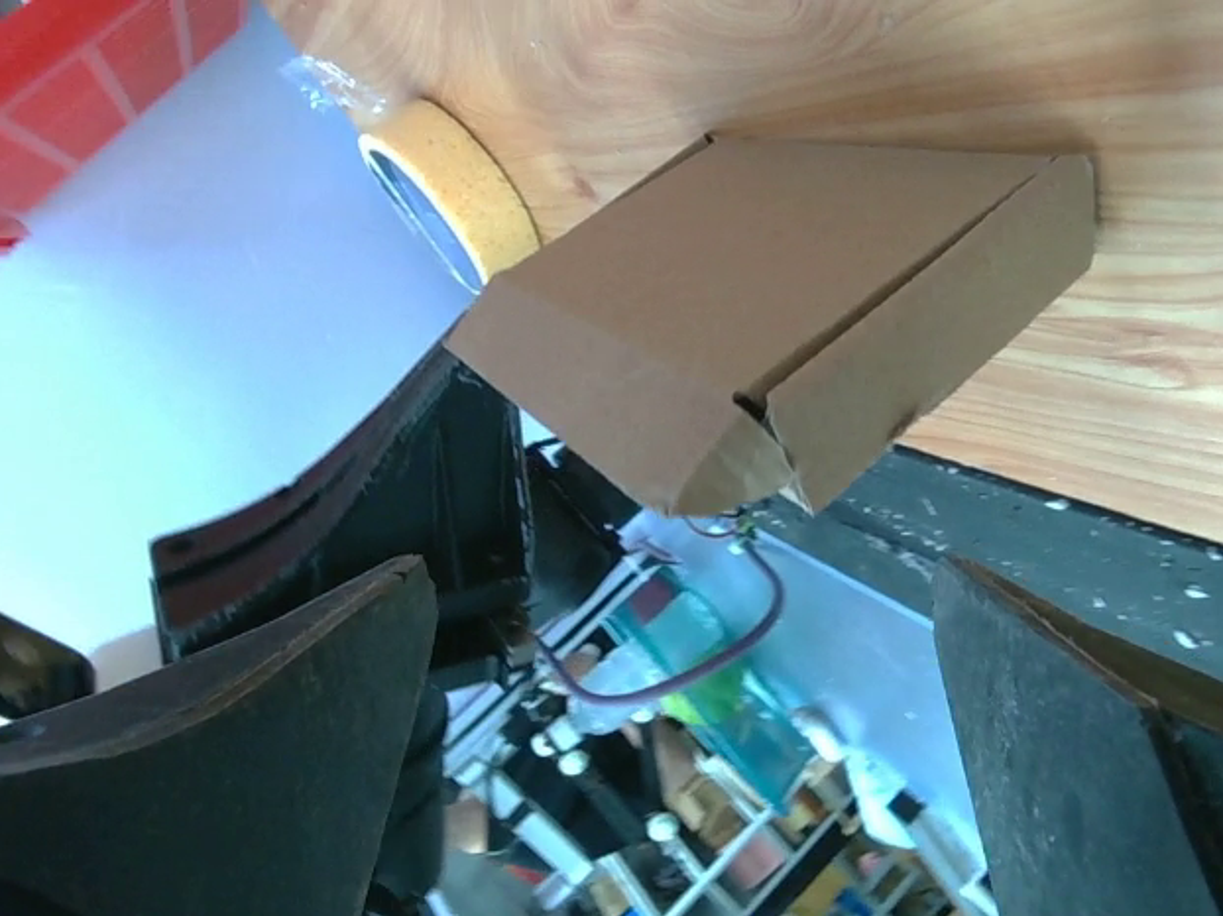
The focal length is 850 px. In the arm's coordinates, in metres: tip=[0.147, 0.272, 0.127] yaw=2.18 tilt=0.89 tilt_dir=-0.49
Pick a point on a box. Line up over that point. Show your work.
Box: pixel (730, 335)
Where the gripper would land: (1068, 198)
Gap right in the image ≈ -0.021 m
Gap up in the image ≈ 0.006 m (measured parallel to the ground, though from here the point appears below the landing spot)
Image right, in the arm's axes = (cos(yaw), sin(yaw)) = (cos(2.18), sin(2.18)) = (-0.572, 0.820)
Image up, in the arm's axes = (-sin(yaw), cos(yaw)) = (-0.820, -0.572)
Move = gap right × image right + gap up × image up = -0.021 × (-0.572, 0.820) + 0.006 × (-0.820, -0.572) = (0.007, -0.021) m
Goal = tip + move = (0.147, 0.272) + (0.007, -0.021) = (0.154, 0.251) m
Length of the move = √(0.007² + (-0.021)²) = 0.022 m
Lined up already (within 0.02 m)? 0.022 ≥ 0.02, so no
